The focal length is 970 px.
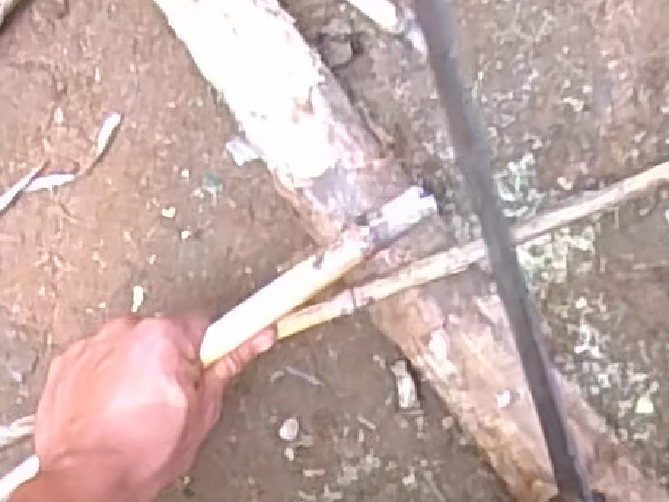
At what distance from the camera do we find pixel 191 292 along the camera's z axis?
609mm

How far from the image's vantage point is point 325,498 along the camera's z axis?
59.9cm

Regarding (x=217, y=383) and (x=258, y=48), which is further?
(x=258, y=48)

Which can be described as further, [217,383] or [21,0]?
[21,0]

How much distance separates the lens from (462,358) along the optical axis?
54.8 centimetres

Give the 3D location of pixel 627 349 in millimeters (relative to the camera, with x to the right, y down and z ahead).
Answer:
(177, 60, 611)

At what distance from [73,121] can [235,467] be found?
0.804ft

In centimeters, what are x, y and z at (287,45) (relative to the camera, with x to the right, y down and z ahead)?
(-2.8, -11.9, 56.9)

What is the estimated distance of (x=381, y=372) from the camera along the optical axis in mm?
607

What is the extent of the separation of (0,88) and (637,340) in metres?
0.433

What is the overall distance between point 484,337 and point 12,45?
1.164ft

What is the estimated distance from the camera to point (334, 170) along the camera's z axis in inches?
21.84

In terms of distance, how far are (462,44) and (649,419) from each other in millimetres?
255

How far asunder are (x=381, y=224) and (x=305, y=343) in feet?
0.522

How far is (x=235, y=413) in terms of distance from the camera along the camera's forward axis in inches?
23.67

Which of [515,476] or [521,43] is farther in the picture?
[521,43]

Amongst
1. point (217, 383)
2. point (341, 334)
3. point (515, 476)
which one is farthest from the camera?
point (341, 334)

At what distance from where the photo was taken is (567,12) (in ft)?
2.032

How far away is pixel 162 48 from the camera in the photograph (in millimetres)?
622

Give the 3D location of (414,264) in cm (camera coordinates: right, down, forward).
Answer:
(4.4, 0.8, 54.2)

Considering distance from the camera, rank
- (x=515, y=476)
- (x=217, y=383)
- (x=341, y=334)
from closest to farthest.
1. (x=217, y=383)
2. (x=515, y=476)
3. (x=341, y=334)

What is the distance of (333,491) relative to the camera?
59.9 cm

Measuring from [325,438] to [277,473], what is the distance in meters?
0.038
